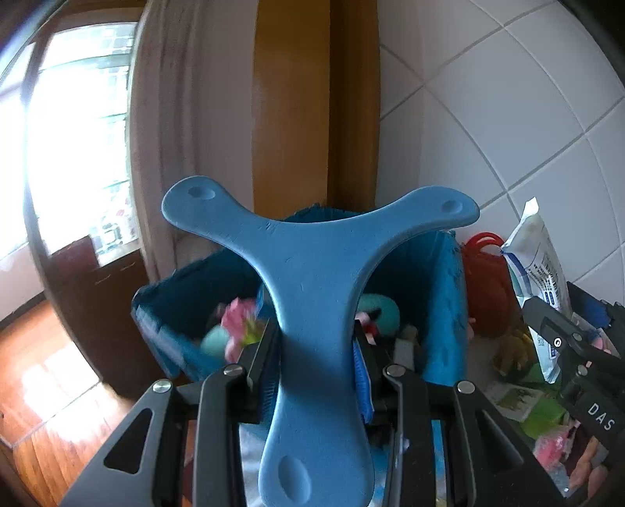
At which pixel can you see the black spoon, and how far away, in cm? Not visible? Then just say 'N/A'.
N/A
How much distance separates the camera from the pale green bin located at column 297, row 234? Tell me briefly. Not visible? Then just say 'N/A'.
N/A
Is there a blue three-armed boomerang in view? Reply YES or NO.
YES
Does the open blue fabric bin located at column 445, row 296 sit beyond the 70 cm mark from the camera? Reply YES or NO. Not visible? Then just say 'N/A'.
NO
